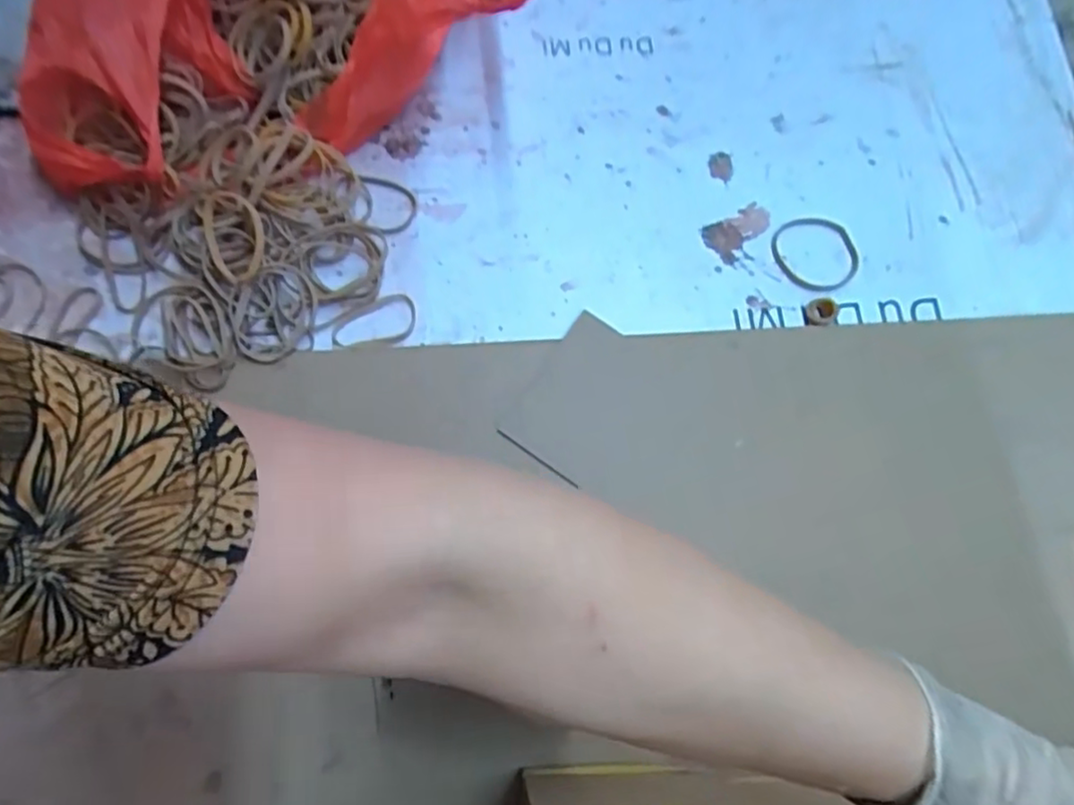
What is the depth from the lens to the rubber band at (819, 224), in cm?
47.6
